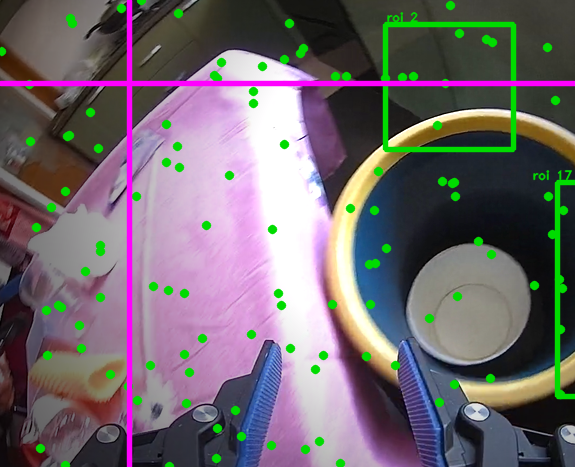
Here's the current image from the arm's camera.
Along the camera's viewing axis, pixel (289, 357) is 8 inches out.
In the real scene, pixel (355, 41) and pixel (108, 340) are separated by 43 inches, point to point.
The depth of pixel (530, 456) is 2 inches.
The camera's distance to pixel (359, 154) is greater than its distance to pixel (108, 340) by 33 inches.
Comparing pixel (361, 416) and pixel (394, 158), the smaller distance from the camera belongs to pixel (361, 416).
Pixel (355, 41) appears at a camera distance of 39 inches.
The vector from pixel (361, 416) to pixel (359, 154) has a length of 43 inches.
